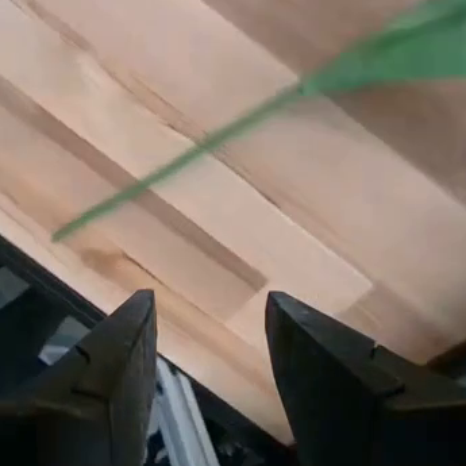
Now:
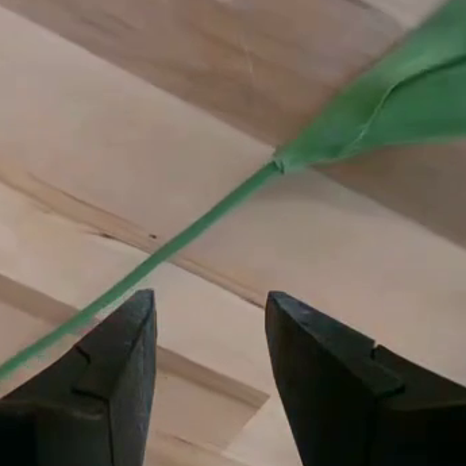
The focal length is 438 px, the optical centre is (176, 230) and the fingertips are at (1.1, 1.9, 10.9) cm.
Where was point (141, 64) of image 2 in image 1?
[220, 2]
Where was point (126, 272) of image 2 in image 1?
[178, 156]
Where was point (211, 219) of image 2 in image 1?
[246, 123]
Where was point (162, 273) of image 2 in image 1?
[203, 161]
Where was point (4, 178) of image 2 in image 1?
[112, 74]
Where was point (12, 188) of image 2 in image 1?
[116, 81]
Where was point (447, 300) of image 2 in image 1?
[417, 226]
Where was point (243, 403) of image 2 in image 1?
[246, 282]
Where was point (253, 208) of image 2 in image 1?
[282, 121]
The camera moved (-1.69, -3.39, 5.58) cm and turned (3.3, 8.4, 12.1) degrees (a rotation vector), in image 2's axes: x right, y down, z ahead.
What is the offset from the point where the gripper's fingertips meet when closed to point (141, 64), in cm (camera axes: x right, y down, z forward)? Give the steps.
Match in image 1: (220, 2)
Lens distortion: small
With the camera's turn undone = (220, 2) rotated by (-3.3, -8.4, -12.1) degrees = (111, 35)
Disparity in x = 111 − 141 = -30 px
Pixels from centre = 111 − 176 = -65 px
Depth = (focal length × move right − pixels from centre × move ahead) ÷ disparity = (438 × (-1.69) − (-65) × 5.58) ÷ (-30) = (-740.22 − (-362.7)) ÷ (-30) = -377.52 ÷ (-30) = 12.6 cm
Right of the camera = (x − centre x) × depth ÷ focal length = (141 − 176) × 12.6 ÷ 438 = -1.0 cm
Down from the camera = (y − centre y) × depth ÷ focal length = (64 − 230) × 12.6 ÷ 438 = -4.8 cm
Offset = (right, down, depth) − fingertips = (-1.0, -4.8, 12.6) − (1.1, 1.9, 10.9) = (-2.1, -6.7, 1.7) cm
Between the fingers? no
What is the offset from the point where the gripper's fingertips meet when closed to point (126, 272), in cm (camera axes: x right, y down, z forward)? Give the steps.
Match in image 1: (178, 156)
Lens distortion: small
With the camera's turn undone = (178, 156) rotated by (-3.3, -8.4, -12.1) degrees = (101, 189)
Disparity in y = 189 − 272 = -83 px
Pixels from centre = 189 − 230 = -41 px
Depth = (focal length × move down − pixels from centre × move ahead) ÷ disparity = (438 × (-3.39) − (-41) × 5.58) ÷ (-83) = (-1484.82 − (-228.78)) ÷ (-83) = -1256.04 ÷ (-83) = 15.1 cm
Right of the camera = (x − centre x) × depth ÷ focal length = (126 − 176) × 15.1 ÷ 438 = -1.7 cm
Down from the camera = (y − centre y) × depth ÷ focal length = (272 − 230) × 15.1 ÷ 438 = 1.4 cm
Offset = (right, down, depth) − fingertips = (-1.7, 1.4, 15.1) − (1.1, 1.9, 10.9) = (-2.8, -0.5, 4.2) cm
Between the fingers? no
